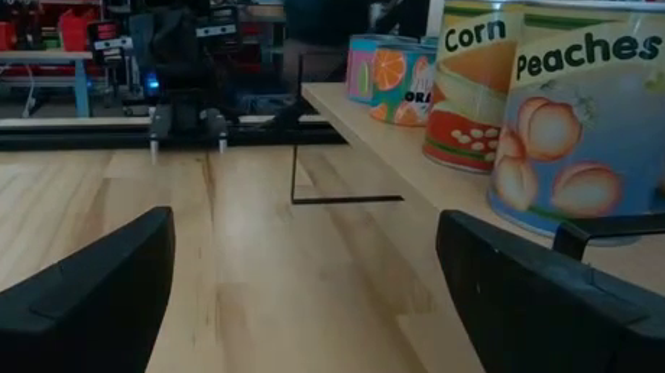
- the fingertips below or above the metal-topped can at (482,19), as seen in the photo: below
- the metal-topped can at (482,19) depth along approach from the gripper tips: 17 centimeters
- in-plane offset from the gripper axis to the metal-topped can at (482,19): right 10 centimeters; up 4 centimeters
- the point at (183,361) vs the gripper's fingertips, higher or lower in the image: lower
